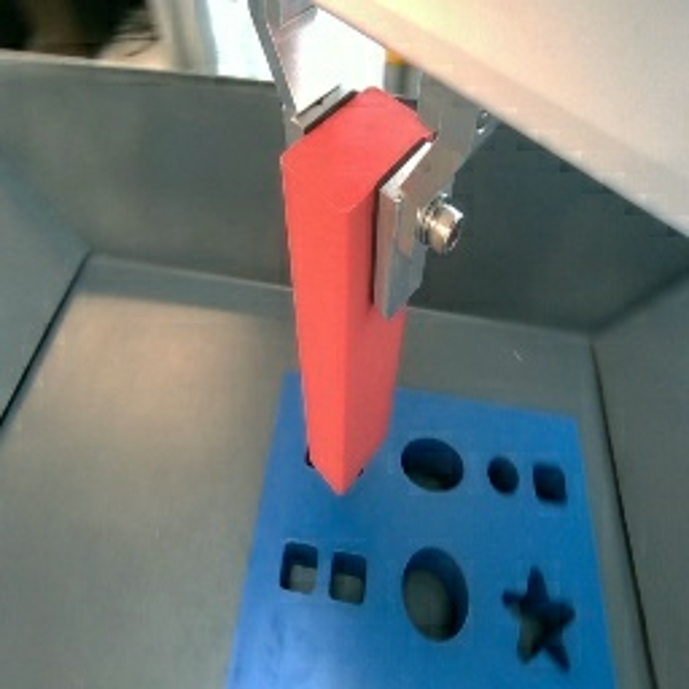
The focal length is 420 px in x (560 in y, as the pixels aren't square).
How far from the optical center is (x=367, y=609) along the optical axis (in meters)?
0.266

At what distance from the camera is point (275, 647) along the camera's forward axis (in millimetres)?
256

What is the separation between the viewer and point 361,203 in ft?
0.362

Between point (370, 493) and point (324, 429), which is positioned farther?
point (370, 493)

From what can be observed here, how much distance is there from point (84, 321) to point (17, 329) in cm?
5.5

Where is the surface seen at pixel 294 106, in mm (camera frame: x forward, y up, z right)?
(117, 50, -12)

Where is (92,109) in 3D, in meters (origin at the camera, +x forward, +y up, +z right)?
(0.359, 0.153, -0.211)

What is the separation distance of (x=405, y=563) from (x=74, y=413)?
0.308 m

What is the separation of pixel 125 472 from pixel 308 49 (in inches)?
12.99

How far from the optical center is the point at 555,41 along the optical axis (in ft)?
0.214

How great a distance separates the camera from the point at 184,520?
33.9 centimetres

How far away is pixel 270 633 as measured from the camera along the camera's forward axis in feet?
0.852

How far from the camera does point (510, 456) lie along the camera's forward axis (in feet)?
1.022

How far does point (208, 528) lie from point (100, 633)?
0.090 metres

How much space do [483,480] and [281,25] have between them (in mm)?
266

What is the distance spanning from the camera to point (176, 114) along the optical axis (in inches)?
13.90

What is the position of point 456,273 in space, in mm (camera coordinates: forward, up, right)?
(409, 52, 116)

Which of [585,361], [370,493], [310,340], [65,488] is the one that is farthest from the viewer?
[585,361]

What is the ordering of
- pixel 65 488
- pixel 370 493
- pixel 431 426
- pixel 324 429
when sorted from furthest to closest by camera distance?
pixel 65 488 → pixel 431 426 → pixel 370 493 → pixel 324 429

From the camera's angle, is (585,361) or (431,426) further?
(585,361)

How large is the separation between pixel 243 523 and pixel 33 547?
0.540ft

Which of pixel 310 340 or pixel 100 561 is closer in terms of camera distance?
pixel 310 340

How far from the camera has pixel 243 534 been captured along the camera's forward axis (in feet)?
1.099
